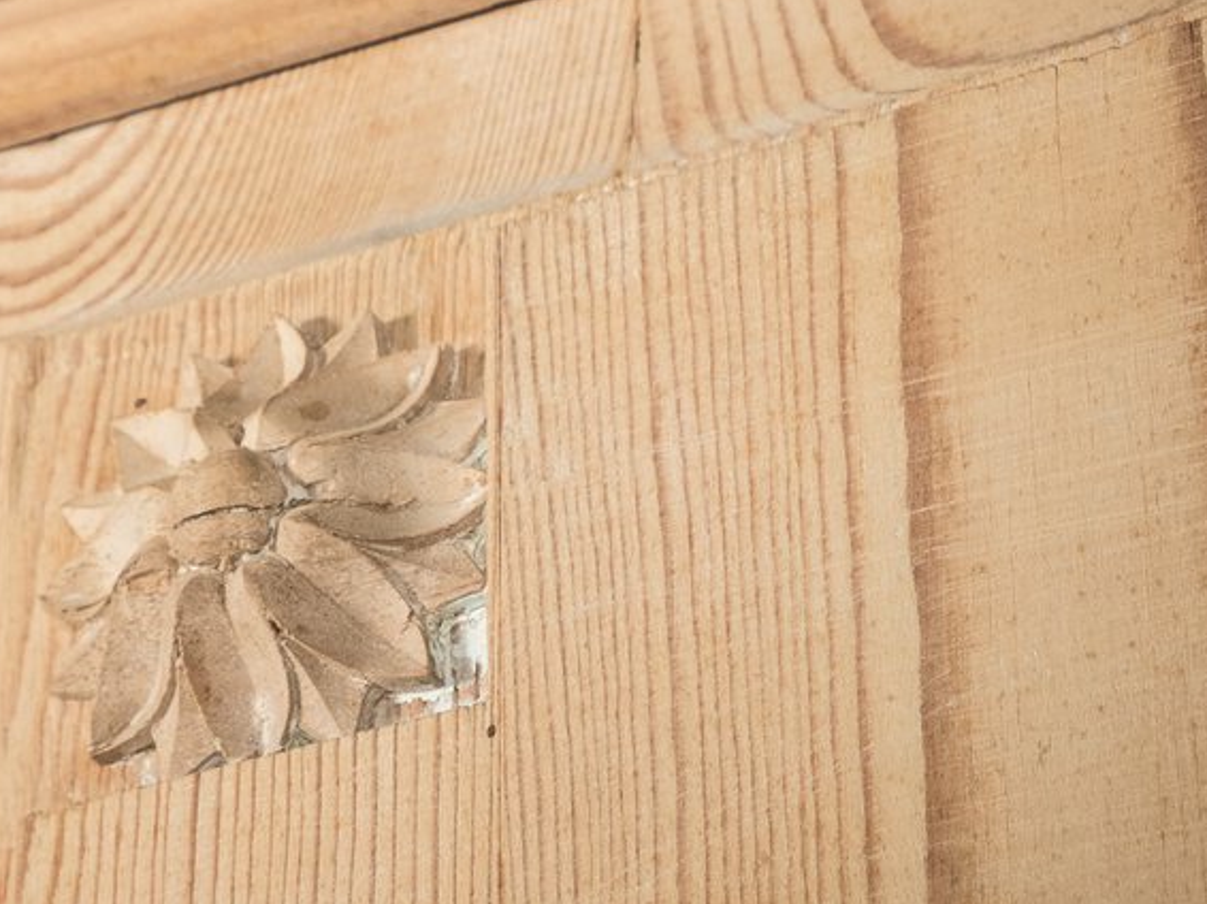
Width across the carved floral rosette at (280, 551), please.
6.2 centimeters
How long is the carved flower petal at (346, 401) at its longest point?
2.4 centimeters
